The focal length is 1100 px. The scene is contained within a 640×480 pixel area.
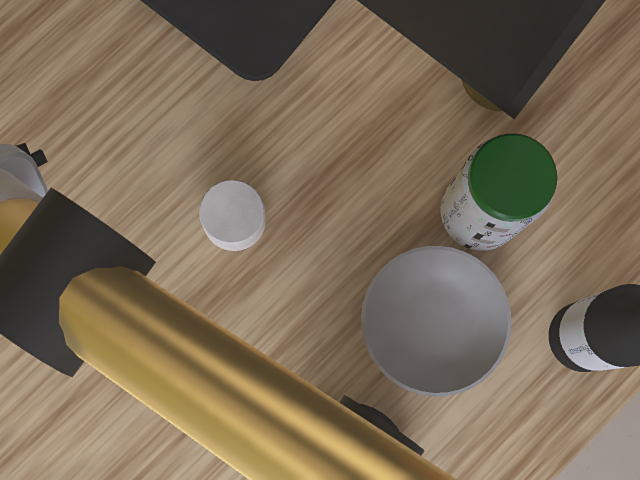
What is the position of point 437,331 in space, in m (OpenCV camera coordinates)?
(0.100, 0.078, 0.933)

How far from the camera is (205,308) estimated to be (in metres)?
0.94

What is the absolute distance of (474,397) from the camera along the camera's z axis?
929mm

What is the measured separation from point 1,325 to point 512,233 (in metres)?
0.43

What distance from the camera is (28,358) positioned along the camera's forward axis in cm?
92.5

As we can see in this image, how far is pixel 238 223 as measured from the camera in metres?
0.90

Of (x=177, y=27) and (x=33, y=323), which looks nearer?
(x=33, y=323)

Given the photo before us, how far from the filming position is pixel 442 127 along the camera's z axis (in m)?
0.96

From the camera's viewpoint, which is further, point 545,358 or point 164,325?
point 545,358

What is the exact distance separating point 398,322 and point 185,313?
388 millimetres

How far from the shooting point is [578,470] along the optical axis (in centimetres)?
176.8

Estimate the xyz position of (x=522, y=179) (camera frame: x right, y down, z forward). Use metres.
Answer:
(0.148, -0.044, 0.804)

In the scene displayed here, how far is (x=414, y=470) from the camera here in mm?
506

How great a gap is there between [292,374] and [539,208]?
0.32 meters

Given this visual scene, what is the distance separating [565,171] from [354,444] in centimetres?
51.3

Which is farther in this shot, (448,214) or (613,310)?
(448,214)

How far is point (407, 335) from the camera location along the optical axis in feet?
3.06
